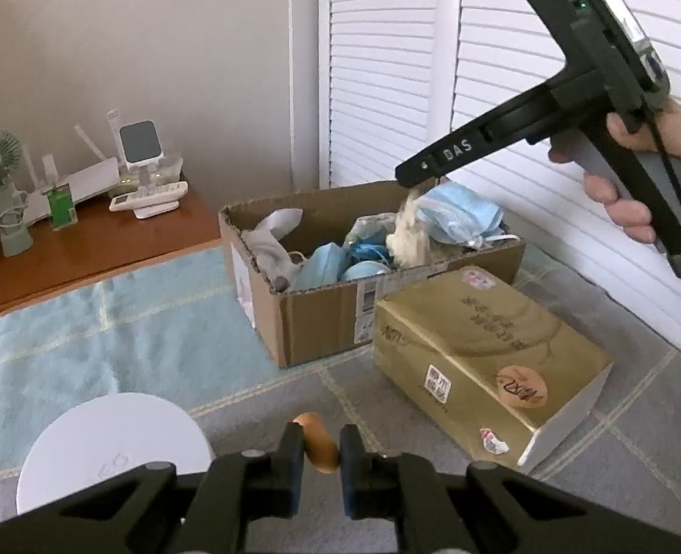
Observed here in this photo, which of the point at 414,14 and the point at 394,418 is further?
the point at 414,14

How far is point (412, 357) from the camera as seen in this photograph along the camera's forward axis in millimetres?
263

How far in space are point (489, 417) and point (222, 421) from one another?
16.5cm

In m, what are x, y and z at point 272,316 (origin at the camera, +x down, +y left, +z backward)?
(0.025, 0.044, -0.280)

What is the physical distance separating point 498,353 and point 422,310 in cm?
5.6

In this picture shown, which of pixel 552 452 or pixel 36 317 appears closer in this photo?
pixel 552 452

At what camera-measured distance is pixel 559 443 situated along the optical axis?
9.43 inches

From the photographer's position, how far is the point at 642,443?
0.24 meters

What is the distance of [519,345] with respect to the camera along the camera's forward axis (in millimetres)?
240

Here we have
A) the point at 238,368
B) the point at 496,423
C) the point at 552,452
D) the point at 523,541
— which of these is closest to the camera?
the point at 523,541

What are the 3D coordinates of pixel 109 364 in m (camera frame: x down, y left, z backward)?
(0.064, 0.180, -0.303)

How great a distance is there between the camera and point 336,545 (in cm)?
19.7

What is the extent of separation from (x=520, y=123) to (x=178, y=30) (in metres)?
0.83

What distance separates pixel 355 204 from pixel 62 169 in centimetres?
69.9

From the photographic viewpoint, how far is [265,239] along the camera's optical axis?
13.95 inches

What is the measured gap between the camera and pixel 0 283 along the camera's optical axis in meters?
0.50

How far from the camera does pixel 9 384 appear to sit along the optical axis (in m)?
0.28

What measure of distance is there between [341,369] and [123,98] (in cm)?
77.6

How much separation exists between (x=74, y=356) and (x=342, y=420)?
22.4 cm

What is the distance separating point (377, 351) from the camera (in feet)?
0.97

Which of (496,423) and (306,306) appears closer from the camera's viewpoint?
(496,423)

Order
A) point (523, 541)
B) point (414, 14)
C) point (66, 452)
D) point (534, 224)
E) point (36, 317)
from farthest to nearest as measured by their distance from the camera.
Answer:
point (414, 14)
point (534, 224)
point (36, 317)
point (66, 452)
point (523, 541)

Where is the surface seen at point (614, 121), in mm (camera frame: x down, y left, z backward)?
(-77, -128, -168)
